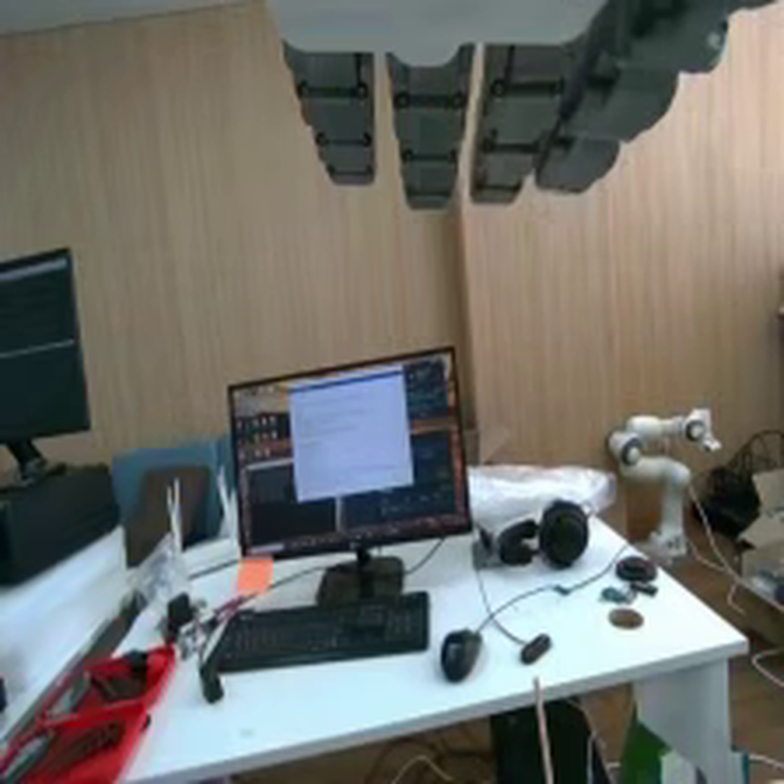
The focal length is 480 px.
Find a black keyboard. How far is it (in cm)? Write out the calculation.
Pixel: (400, 624)
Edge pixels: (217, 644), (429, 621)
Size in the image = √((429 − 217)² + (644 − 621)²) = 213 px
True size ≈ 42.9 cm
Depth = focal length × true size ÷ size in the image = 480 × 42.9 ÷ 213 = 96.7 cm
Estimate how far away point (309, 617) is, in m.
0.993
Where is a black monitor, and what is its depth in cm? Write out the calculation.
Pixel: (362, 460)
Edge pixels: (239, 490), (462, 467)
Size in the image = √((462 − 239)² + (490 − 467)²) = 224 px
True size ≈ 51.0 cm
Depth = focal length × true size ÷ size in the image = 480 × 51.0 ÷ 224 = 109.3 cm
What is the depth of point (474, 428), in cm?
249.6
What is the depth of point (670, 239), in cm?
260.5
